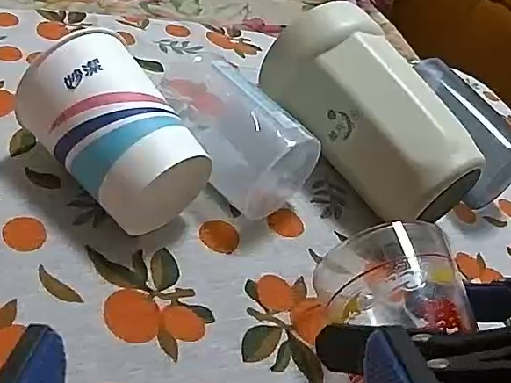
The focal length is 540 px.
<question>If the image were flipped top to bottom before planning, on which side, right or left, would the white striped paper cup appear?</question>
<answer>left</answer>
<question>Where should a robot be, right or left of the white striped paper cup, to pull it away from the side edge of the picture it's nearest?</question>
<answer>right</answer>
